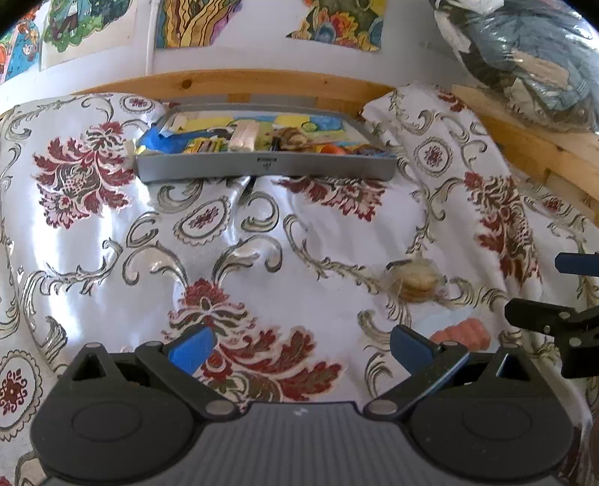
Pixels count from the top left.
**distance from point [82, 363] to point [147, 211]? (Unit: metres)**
0.272 metres

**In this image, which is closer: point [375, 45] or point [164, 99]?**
point [164, 99]

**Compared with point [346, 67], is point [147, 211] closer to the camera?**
yep

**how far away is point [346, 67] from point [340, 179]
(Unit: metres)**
0.407 metres

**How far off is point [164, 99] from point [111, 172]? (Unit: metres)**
0.256 metres

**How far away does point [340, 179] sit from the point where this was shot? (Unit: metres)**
0.350 metres

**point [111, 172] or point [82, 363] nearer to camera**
point [82, 363]

